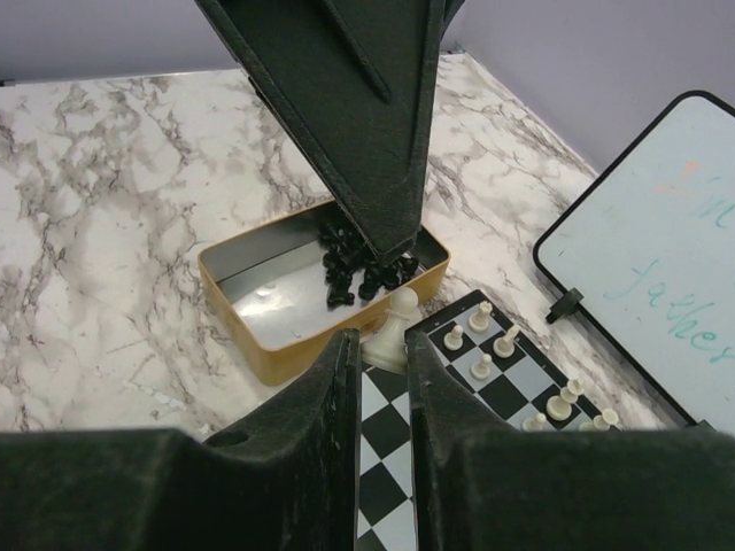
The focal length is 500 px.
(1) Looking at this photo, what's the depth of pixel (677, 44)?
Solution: 51.8 cm
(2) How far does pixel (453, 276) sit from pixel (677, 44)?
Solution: 35.9 cm
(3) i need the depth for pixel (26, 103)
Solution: 58.2 cm
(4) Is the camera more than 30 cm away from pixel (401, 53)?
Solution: No
